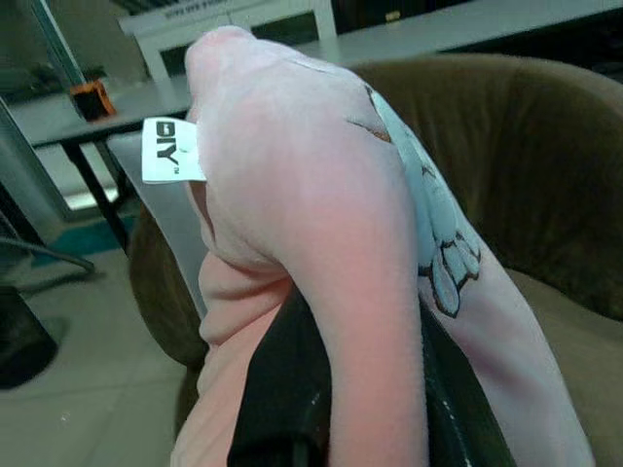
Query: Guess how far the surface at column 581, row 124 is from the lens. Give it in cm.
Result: roughly 58.0 centimeters
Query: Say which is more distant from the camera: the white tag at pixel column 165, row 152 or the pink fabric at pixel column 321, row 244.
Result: the white tag
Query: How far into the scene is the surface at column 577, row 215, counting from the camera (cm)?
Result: roughly 58.8 centimeters
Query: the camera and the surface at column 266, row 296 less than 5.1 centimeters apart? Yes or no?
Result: no
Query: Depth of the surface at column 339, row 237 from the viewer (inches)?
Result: roughly 2.6 inches
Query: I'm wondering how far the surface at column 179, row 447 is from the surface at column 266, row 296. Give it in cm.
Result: roughly 4.5 centimeters
